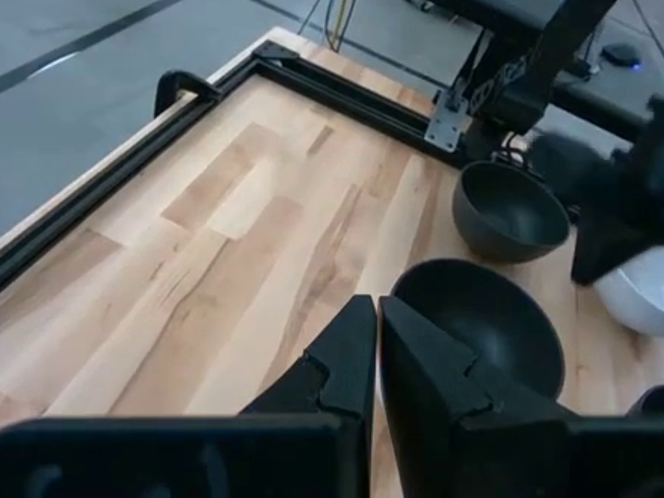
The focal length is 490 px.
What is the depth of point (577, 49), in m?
0.578
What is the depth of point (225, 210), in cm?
54.6
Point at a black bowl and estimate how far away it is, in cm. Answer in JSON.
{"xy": [464, 296], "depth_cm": 45.0}
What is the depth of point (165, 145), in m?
0.583
